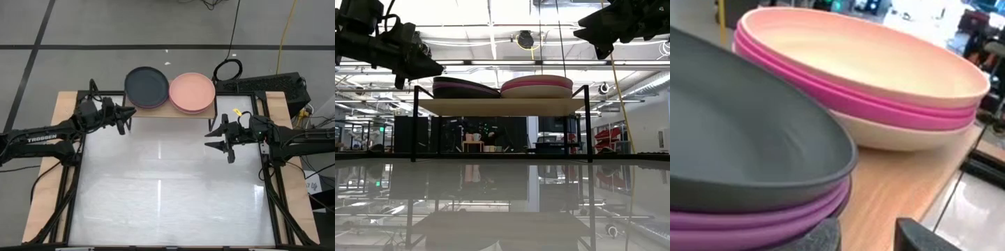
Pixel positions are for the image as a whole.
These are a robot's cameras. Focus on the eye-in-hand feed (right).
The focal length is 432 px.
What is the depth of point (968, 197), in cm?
60.8
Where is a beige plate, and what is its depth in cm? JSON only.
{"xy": [900, 137], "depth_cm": 28.3}
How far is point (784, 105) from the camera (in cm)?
24.7
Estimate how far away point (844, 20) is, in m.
0.397
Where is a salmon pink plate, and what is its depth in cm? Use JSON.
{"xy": [854, 53], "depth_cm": 38.6}
